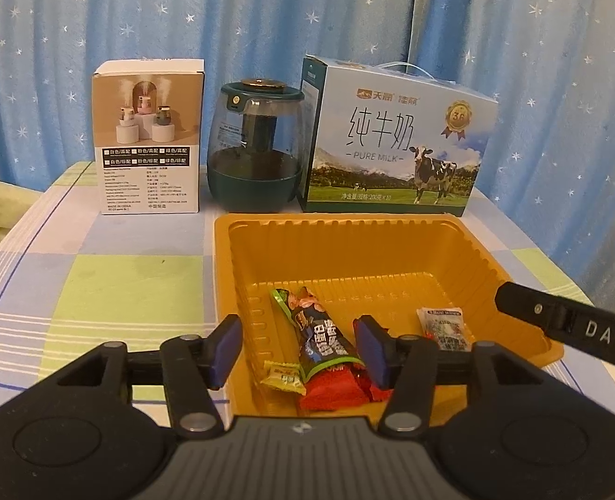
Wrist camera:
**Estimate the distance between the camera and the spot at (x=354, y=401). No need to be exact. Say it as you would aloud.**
twenty-three centimetres

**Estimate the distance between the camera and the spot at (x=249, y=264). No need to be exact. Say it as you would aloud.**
thirty-three centimetres

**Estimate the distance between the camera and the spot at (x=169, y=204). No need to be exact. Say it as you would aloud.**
forty-two centimetres

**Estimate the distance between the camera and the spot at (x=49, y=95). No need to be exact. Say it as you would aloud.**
sixty-nine centimetres

